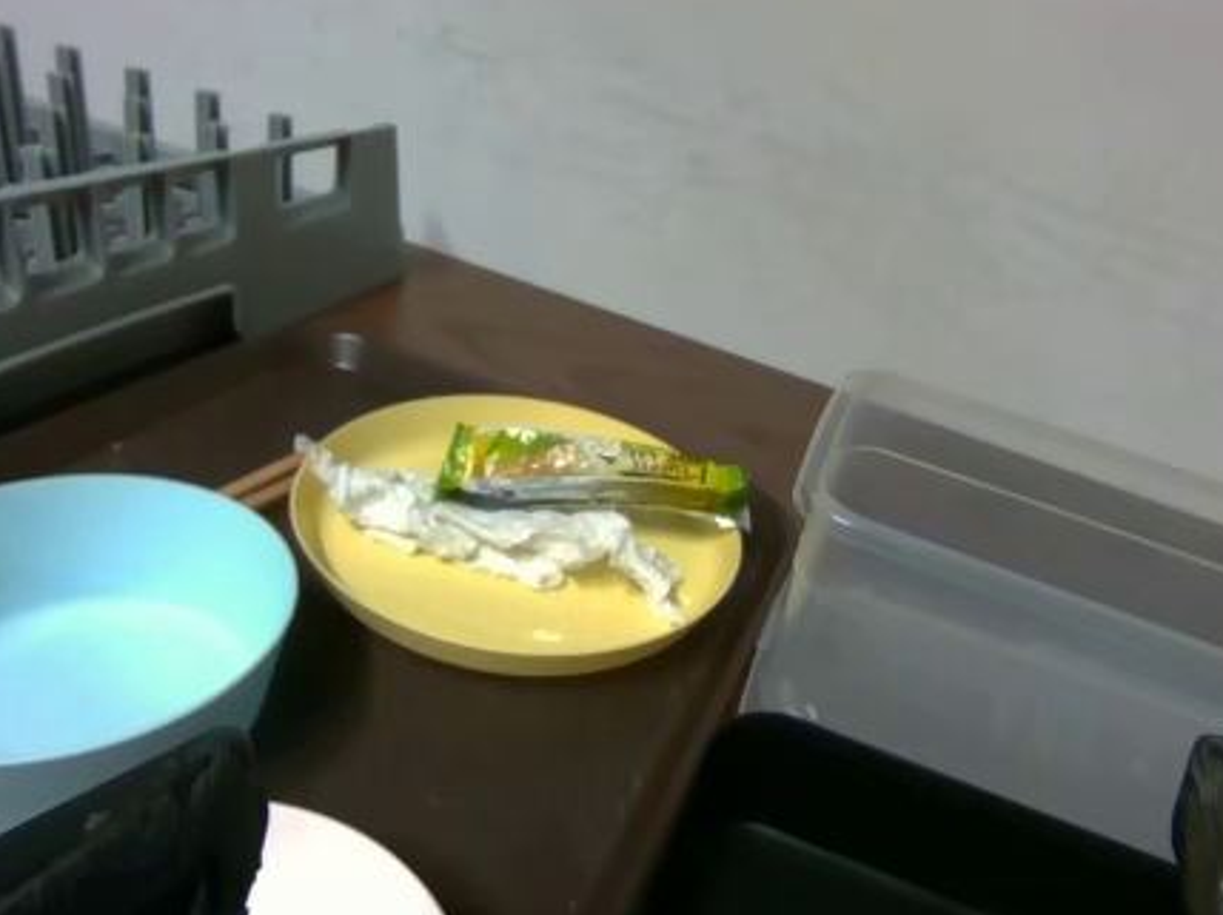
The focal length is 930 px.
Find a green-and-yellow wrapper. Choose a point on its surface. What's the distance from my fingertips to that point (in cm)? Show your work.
Where the fingertips would meet: pixel (705, 815), depth ≈ 9.5 cm
Green-and-yellow wrapper: pixel (508, 466), depth ≈ 39.0 cm
Ahead = object depth - fingertip depth = 39.0 - 9.5 = 29.5 cm
Right of the fingertips ≈ -8.3 cm
Down from the fingertips ≈ -3.9 cm
Straight-line distance = sqrt(ahead^2 + right^2 + down^2) = sqrt(29.5^2 + (-8.3)^2 + (-3.9)^2) = 30.9 cm
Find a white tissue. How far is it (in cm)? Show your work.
Location: (528, 548)
Edge pixels: (330, 491), (679, 576)
Apparent size = sqrt((679 - 330)^2 + (576 - 491)^2) = 359 px
Real size ≈ 14.6 cm
Depth = focal length * real size / apparent size = 930 * 14.6 / 359 = 37.8 cm
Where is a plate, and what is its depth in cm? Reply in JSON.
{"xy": [497, 625], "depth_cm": 34.8}
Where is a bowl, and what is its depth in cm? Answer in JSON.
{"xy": [47, 622], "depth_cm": 28.6}
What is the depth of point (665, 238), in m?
0.626
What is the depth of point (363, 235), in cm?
57.0
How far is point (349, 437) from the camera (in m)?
0.402
